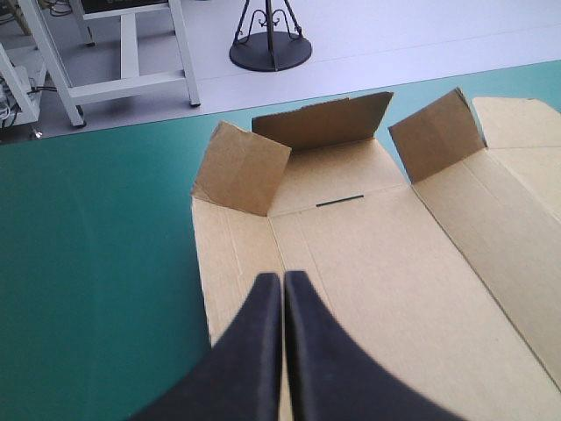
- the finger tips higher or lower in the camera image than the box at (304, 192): lower
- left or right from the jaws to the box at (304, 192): right
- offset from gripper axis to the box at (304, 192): 3.6 centimetres to the right / 11.9 centimetres down
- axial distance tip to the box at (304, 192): 39.0 centimetres
